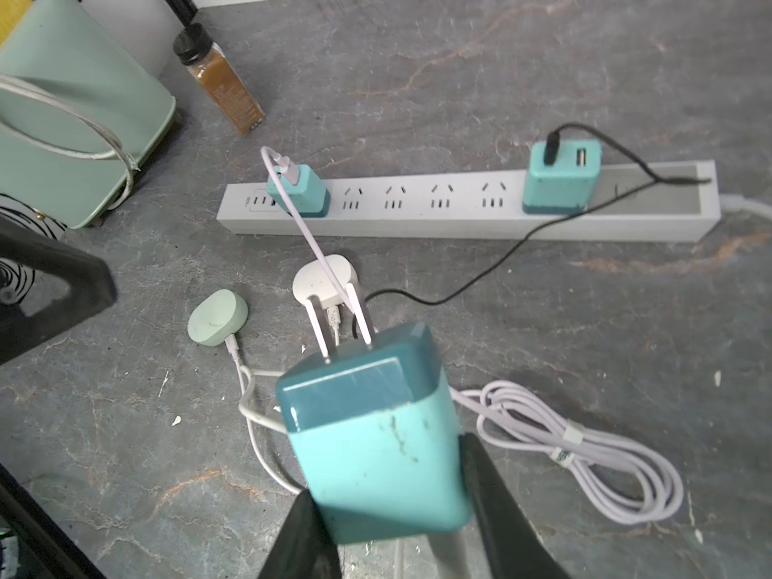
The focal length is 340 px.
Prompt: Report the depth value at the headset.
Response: approx. 33.4 cm

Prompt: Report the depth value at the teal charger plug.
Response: approx. 8.3 cm

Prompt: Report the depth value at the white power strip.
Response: approx. 30.6 cm

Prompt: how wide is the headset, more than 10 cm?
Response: no

